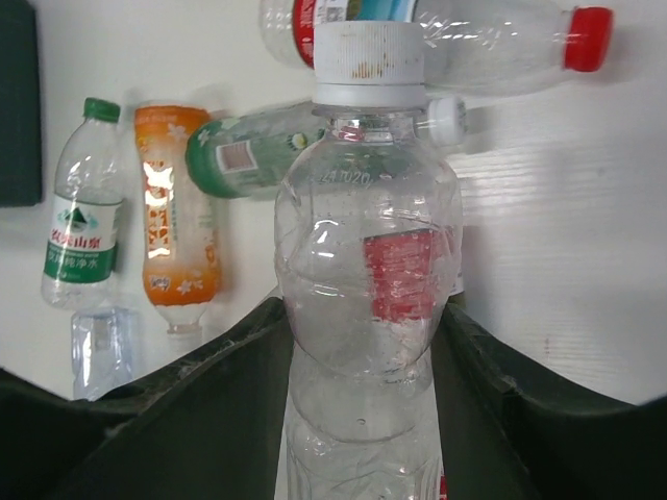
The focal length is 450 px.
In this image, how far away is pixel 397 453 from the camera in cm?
13.9

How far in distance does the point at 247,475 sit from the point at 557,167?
26.0cm

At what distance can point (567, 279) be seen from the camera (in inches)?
10.76

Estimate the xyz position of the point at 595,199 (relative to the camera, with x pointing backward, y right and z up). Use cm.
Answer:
(-26.1, 16.0, 3.1)

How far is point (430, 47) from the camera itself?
0.26 m

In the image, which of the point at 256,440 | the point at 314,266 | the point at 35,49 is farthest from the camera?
the point at 35,49

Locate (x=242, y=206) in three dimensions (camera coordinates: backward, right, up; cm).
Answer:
(-42.2, -8.3, 4.0)

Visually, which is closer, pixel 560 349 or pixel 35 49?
pixel 560 349

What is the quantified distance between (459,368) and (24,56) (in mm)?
678

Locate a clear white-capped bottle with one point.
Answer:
(370, 271)

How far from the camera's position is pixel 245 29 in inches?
15.88

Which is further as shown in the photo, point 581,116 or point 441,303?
point 581,116

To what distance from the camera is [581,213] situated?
0.27 m

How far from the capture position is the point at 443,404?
11.7 centimetres

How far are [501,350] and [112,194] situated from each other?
1.602 feet

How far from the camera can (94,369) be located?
505 millimetres

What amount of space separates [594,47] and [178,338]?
385mm

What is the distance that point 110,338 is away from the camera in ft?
1.69
